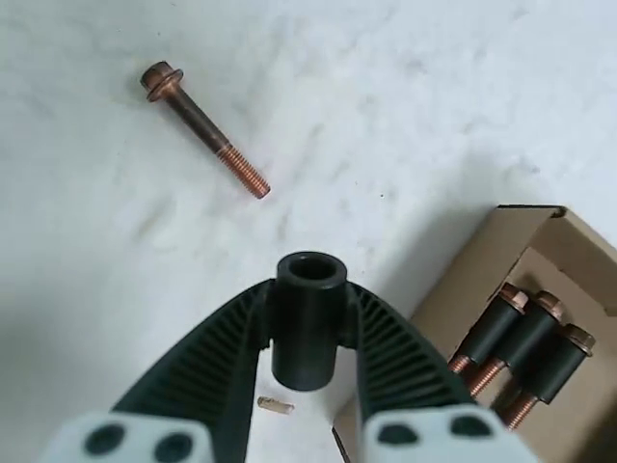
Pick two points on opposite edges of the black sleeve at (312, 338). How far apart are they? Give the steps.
Real size ≈ 4.2 cm
Endpoints: (312, 252), (312, 390)
Size in pixels = 390 − 252 = 138 px
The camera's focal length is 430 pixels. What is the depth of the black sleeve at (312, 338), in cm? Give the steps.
Distance from the camera = focal length × real size ÷ size in pixels = 430 × 4.2 ÷ 138 = 13.1 cm
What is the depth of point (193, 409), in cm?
8.3
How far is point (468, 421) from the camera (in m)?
0.077
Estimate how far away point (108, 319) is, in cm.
20.6
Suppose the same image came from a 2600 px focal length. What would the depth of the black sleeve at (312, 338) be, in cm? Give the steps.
Distance from the camera = focal length × real size ÷ size in pixels = 2600 × 4.2 ÷ 138 = 79.1 cm
